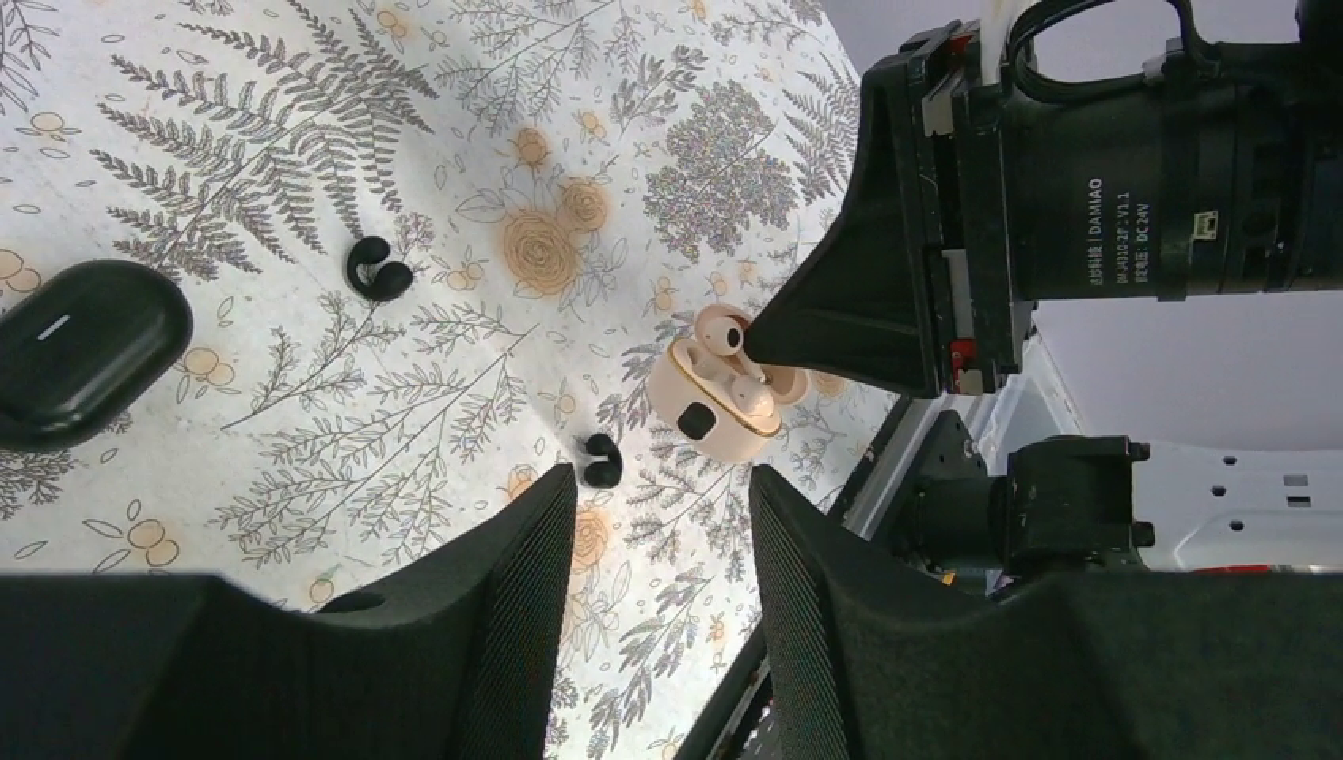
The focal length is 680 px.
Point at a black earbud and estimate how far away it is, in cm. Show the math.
Location: (371, 252)
Edge pixels: (355, 247), (397, 297)
Apparent size = sqrt((397 - 355)**2 + (297 - 247)**2) = 65 px
True size ~ 2.6 cm
Depth = focal length * true size / apparent size = 680 * 2.6 / 65 = 27.2 cm
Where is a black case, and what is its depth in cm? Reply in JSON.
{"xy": [95, 336], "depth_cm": 20.7}
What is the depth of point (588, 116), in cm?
37.6
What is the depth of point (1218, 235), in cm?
15.8
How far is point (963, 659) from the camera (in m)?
0.046
